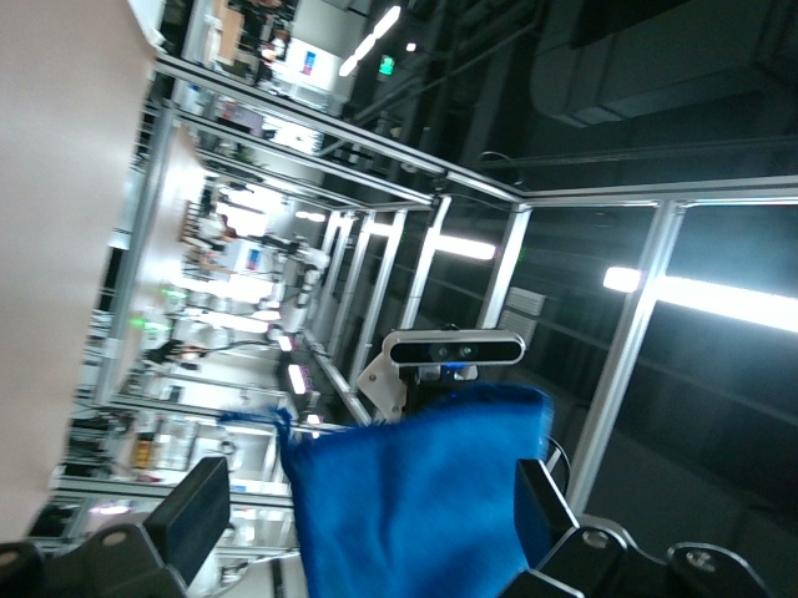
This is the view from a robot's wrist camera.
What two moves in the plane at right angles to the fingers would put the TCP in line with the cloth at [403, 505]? 10 millimetres right, 42 millimetres down.
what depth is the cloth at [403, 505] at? 235 millimetres.
